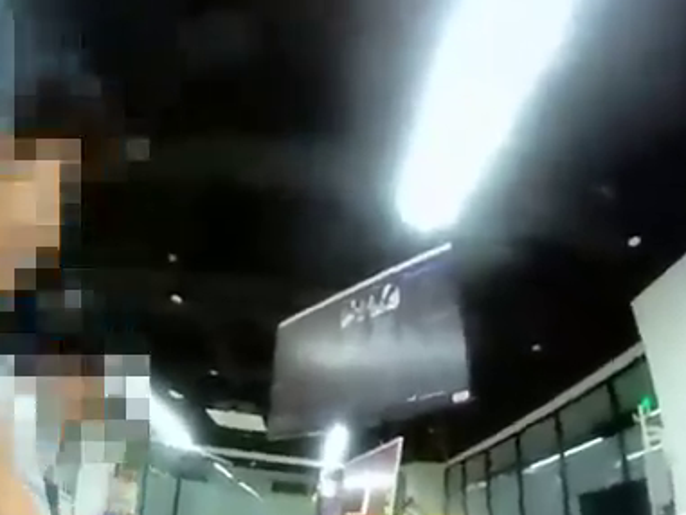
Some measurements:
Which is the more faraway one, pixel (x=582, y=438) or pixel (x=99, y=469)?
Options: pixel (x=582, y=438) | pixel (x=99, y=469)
pixel (x=99, y=469)

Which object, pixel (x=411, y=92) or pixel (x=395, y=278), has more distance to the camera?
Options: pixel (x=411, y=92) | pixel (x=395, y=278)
pixel (x=411, y=92)

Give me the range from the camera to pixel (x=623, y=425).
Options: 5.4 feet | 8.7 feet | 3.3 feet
8.7 feet

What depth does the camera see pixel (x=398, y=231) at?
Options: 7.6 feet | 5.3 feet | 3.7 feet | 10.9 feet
7.6 feet

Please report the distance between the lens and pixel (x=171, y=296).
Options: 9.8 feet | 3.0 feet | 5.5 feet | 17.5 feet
9.8 feet

